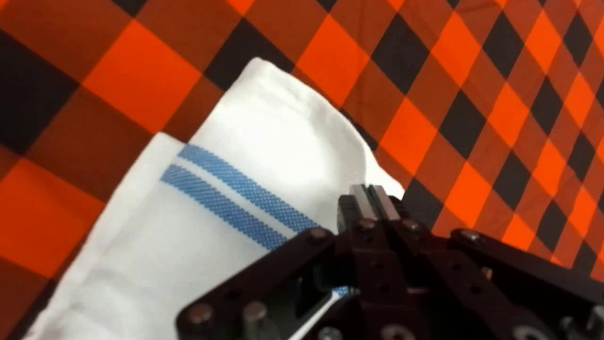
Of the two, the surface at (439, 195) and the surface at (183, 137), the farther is the surface at (439, 195).
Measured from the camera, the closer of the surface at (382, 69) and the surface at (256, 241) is the surface at (256, 241).
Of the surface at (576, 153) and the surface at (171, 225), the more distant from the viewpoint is the surface at (576, 153).
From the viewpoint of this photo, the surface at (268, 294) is 3.6 inches away.
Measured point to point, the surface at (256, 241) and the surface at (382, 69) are 5.6 inches apart.
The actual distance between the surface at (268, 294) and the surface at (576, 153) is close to 15.1 inches.
